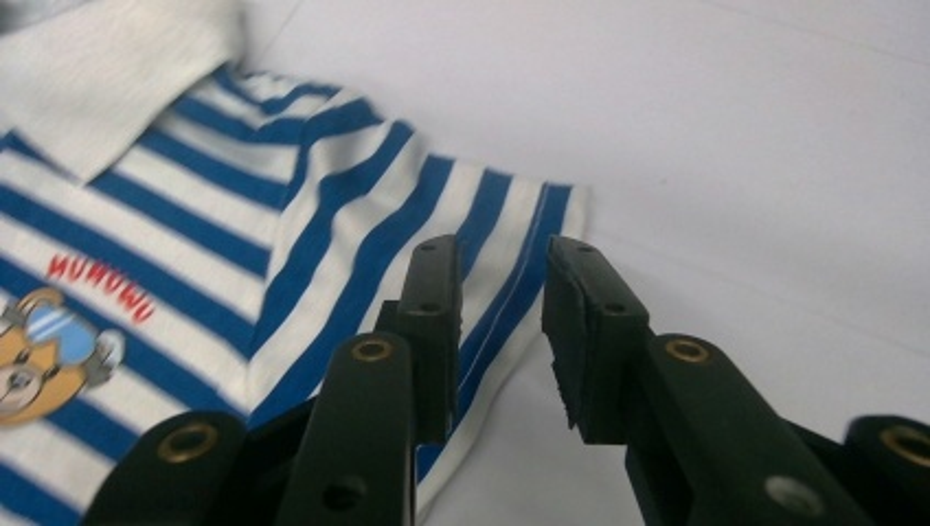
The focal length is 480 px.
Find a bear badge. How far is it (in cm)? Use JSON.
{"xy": [53, 353], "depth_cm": 13.4}
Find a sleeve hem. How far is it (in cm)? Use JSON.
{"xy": [516, 220], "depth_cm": 14.4}
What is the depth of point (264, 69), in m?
0.164
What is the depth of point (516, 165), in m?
0.150
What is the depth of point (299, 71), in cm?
16.3
